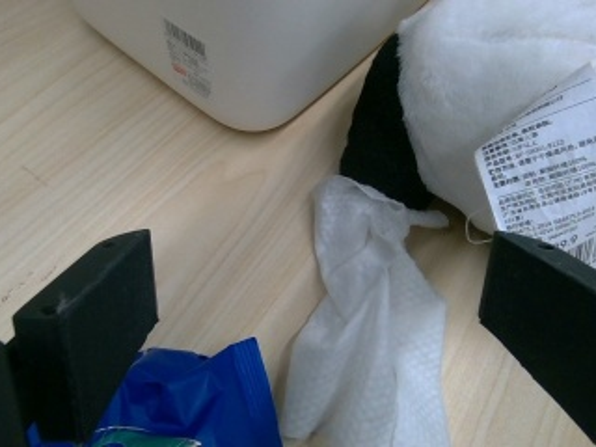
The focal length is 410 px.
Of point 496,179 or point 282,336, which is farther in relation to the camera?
point 282,336

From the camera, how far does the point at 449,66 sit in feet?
0.47

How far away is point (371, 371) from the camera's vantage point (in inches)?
6.53

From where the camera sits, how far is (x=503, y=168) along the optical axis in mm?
122

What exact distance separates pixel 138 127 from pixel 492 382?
0.22 metres

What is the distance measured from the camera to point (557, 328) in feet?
0.25

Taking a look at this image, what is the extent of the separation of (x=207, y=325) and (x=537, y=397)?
155 millimetres

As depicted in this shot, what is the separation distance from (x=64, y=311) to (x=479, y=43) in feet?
0.47

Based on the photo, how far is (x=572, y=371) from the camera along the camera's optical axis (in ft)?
0.24

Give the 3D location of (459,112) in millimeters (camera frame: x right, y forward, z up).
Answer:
(57, 145, 39)

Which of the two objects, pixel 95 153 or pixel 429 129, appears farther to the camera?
pixel 95 153

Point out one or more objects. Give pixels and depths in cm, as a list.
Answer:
- crumpled white paper tissue [373, 308]: 18.8 cm

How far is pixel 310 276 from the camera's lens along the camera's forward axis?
7.85 inches

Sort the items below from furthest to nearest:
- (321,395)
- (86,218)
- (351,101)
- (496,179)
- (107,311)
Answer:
(351,101) → (86,218) → (321,395) → (496,179) → (107,311)

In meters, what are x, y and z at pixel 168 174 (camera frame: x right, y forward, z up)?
(-0.070, 0.214, 0.026)

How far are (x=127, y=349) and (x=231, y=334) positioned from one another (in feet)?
0.34

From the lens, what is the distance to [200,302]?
0.613ft

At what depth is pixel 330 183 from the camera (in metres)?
0.21
